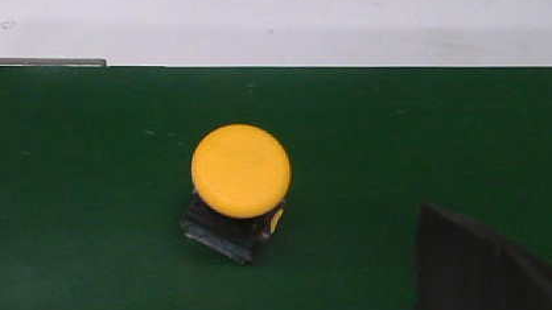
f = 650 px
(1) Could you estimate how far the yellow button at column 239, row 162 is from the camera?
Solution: 26.5 centimeters
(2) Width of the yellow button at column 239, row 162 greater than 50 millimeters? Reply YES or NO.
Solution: NO
